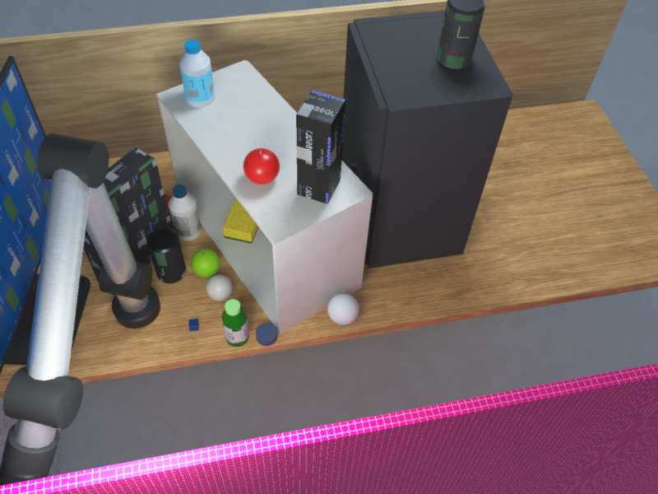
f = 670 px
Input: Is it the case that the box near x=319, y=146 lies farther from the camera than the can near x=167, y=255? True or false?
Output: False.
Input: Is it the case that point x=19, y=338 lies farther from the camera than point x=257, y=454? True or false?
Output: True.
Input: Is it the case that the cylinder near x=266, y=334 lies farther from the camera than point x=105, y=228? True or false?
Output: True.
